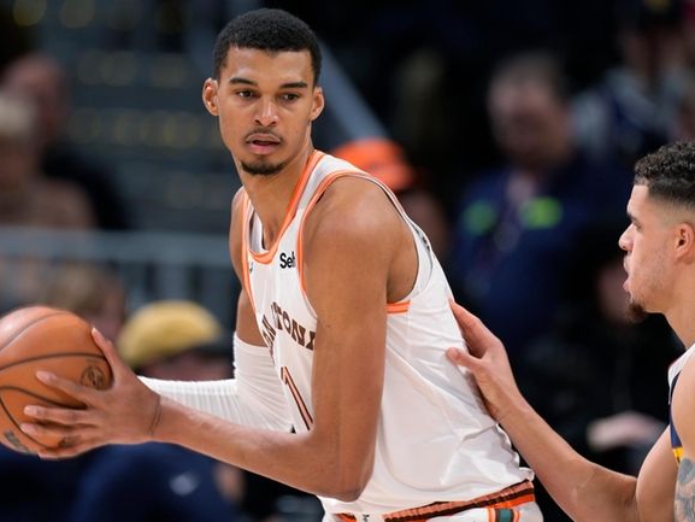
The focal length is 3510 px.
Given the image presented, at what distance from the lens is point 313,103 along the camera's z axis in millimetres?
10414

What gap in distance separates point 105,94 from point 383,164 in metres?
6.70

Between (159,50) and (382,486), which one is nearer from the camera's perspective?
(382,486)

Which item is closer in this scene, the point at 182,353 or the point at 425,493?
the point at 425,493

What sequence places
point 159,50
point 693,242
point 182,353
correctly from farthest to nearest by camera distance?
point 159,50 > point 182,353 > point 693,242

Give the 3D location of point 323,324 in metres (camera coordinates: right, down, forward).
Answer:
(-0.07, 0.18, 10.00)

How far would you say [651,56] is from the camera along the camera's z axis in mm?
21177

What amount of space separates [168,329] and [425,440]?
7120 mm

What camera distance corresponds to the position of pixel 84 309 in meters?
18.2

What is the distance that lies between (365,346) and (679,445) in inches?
36.4

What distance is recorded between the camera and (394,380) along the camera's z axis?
10.5 metres

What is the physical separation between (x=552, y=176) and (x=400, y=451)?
9395mm

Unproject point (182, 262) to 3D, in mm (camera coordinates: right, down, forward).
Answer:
(-970, 7, 20638)

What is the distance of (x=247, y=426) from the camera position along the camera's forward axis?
1080 cm

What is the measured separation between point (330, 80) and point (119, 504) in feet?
26.8

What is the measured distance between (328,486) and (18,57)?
13836 mm

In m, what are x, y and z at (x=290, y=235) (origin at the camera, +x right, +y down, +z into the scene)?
(-0.17, -0.07, 10.30)

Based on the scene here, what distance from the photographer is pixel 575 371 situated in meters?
16.7

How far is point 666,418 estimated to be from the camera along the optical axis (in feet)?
54.7

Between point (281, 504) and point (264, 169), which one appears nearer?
point (264, 169)

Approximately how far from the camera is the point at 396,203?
1034 centimetres

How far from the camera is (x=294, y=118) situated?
1025cm

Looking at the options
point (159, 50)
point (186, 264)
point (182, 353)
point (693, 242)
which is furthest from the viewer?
point (159, 50)
